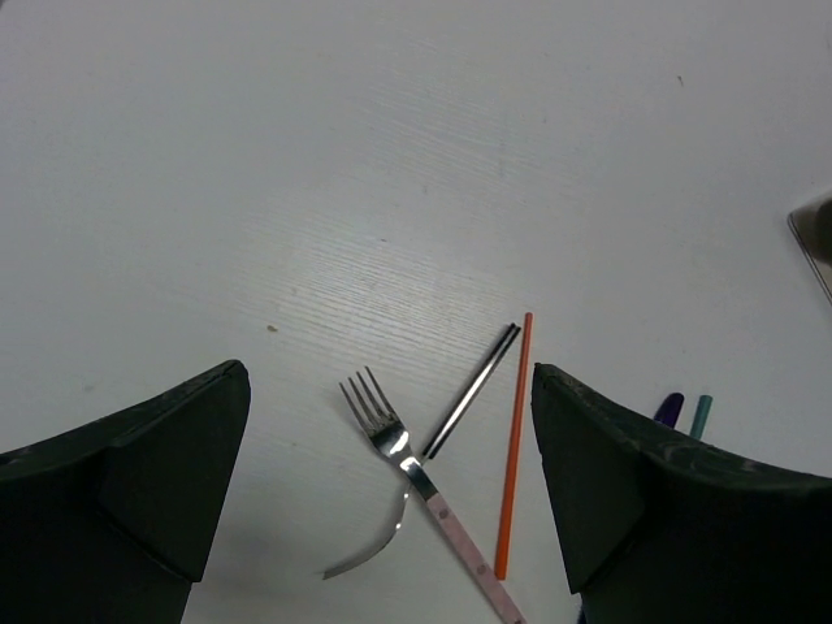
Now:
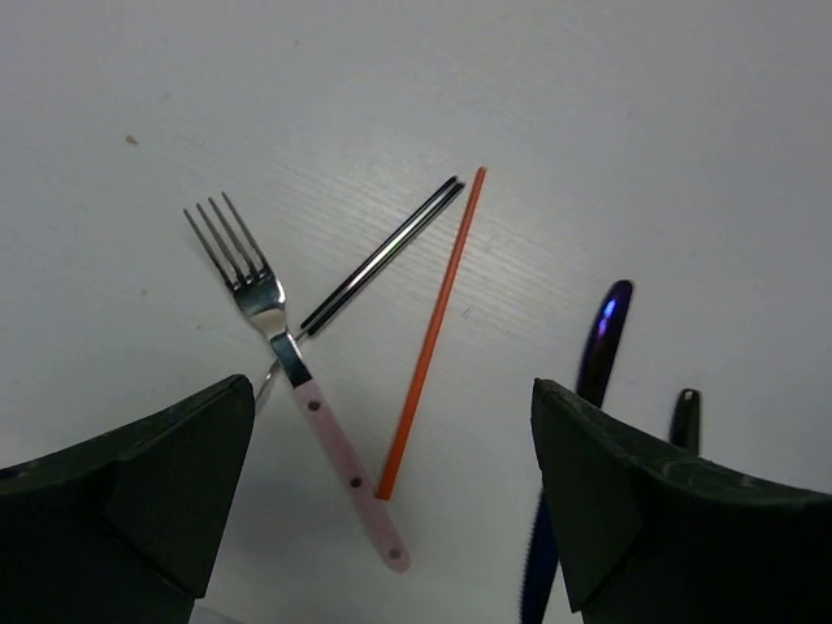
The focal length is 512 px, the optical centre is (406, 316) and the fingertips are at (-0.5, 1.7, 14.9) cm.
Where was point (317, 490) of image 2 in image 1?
[451, 581]
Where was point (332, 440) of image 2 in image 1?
[459, 539]
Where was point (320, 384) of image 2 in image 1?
[444, 496]
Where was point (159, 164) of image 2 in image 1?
[295, 344]
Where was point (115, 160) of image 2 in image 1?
[260, 344]
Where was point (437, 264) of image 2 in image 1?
[508, 388]
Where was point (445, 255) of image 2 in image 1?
[513, 381]
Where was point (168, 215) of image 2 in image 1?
[308, 383]
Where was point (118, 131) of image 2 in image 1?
[261, 323]
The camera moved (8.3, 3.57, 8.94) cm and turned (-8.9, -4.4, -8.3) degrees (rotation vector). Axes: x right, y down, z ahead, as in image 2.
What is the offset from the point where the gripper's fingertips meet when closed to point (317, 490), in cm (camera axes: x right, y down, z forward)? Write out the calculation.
Same point in image 1: (451, 581)
Lens distortion: small
With the camera's turn undone = (451, 581) rotated by (8.9, 4.4, 8.3) degrees = (456, 495)
Disparity in x = 456 − 317 = 139 px
Pixels from centre = 456 − 406 = 50 px
Depth = (focal length × move right − pixels from centre × move ahead) ÷ disparity = (512 × 8.3 − 50 × 8.94) ÷ 139 = (4249.6 − 447) ÷ 139 = 3802.6 ÷ 139 = 27.4 cm
Right of the camera = (x − centre x) × depth ÷ focal length = (317 − 406) × 27.4 ÷ 512 = -4.8 cm
Down from the camera = (y − centre y) × depth ÷ focal length = (490 − 316) × 27.4 ÷ 512 = 9.3 cm
Offset = (right, down, depth) − fingertips = (-4.8, 9.3, 27.4) − (-0.5, 1.7, 14.9) = (-4.3, 7.6, 12.5) cm
If I closed now, would that point be between the fingertips? no
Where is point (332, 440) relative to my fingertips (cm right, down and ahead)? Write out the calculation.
Same point in image 1: (459, 539)
Lens distortion: small
With the camera's turn undone = (459, 539) rotated by (8.9, 4.4, 8.3) degrees = (469, 459)
Disparity in x = 469 − 332 = 137 px
Pixels from centre = 469 − 406 = 63 px
Depth = (focal length × move right − pixels from centre × move ahead) ÷ disparity = (512 × 8.3 − 63 × 8.94) ÷ 137 = (4249.6 − 563.22) ÷ 137 = 3686.38 ÷ 137 = 26.9 cm
Right of the camera = (x − centre x) × depth ÷ focal length = (332 − 406) × 26.9 ÷ 512 = -3.9 cm
Down from the camera = (y − centre y) × depth ÷ focal length = (440 − 316) × 26.9 ÷ 512 = 6.5 cm
Offset = (right, down, depth) − fingertips = (-3.9, 6.5, 26.9) − (-0.5, 1.7, 14.9) = (-3.4, 4.8, 12.0) cm
If I closed now, would that point be between the fingertips? no
